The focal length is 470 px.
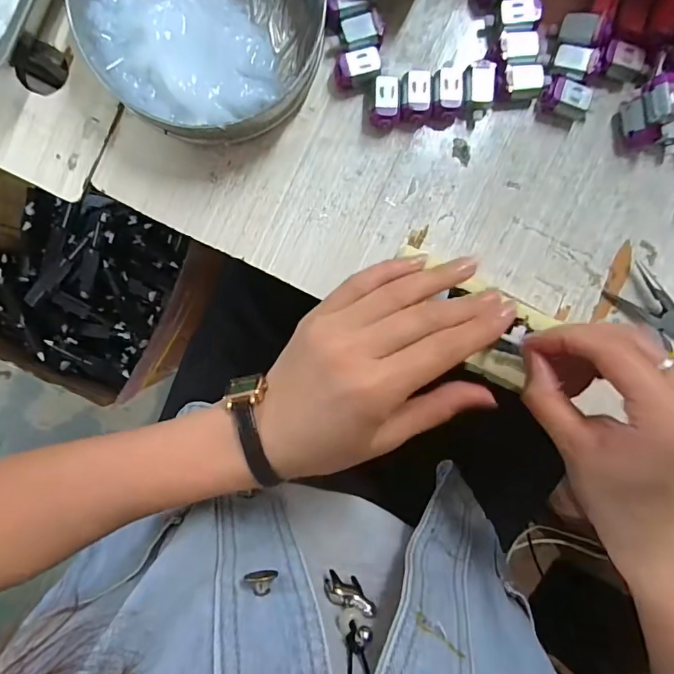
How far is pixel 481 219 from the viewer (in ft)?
1.02

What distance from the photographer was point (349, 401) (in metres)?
0.21

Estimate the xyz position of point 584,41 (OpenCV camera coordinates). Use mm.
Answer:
(152, -182, 287)

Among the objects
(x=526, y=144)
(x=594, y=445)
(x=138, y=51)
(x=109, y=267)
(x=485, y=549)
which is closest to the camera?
(x=594, y=445)

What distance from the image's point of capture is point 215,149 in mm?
301

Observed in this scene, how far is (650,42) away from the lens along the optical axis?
297 mm

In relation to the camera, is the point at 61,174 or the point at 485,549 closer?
the point at 61,174

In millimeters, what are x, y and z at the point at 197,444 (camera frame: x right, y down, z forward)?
(-74, 57, 248)

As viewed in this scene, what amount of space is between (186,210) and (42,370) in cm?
45.5

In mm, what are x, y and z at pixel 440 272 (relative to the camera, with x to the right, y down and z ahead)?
(53, -33, 240)

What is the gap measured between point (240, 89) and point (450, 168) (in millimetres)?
142

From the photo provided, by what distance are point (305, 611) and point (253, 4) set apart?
1.125 ft

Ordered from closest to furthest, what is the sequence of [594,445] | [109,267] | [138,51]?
[594,445]
[138,51]
[109,267]

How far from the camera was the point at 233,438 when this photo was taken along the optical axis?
0.25 metres

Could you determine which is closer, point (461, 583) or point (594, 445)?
point (594, 445)

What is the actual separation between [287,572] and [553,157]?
0.984ft

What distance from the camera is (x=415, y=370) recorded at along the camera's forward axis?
21.4 cm

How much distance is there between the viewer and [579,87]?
0.959 feet

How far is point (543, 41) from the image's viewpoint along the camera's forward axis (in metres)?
0.29

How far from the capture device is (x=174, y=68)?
0.914 ft

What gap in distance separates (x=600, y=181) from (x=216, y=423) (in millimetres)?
291

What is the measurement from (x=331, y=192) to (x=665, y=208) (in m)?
0.23

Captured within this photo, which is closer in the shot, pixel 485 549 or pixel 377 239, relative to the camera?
pixel 377 239
